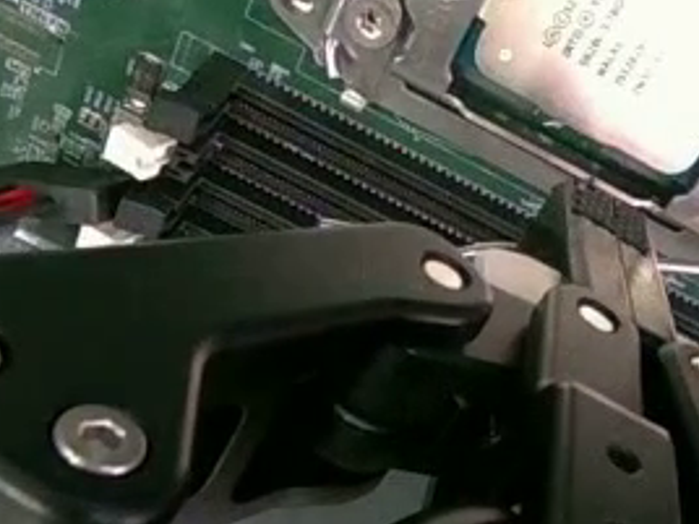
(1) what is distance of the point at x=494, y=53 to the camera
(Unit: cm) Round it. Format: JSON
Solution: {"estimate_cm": 16}
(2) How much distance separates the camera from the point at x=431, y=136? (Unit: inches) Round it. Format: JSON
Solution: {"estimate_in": 7}
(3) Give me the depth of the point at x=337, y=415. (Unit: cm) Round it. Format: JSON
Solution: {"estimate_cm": 11}
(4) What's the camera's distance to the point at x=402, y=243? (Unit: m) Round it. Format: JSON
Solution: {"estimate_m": 0.12}
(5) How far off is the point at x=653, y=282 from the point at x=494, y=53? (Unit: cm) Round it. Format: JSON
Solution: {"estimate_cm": 4}
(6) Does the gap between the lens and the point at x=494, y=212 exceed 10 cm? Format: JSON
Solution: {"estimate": true}
